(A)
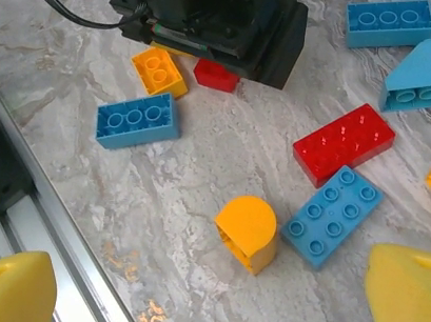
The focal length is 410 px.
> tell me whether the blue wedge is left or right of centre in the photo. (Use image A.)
Right.
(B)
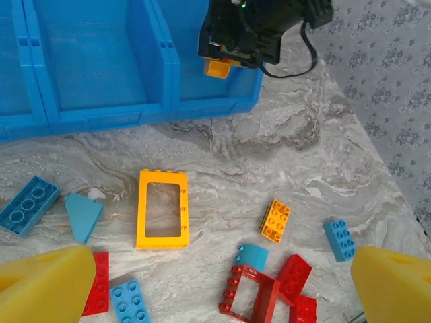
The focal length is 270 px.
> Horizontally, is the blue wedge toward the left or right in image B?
Left.
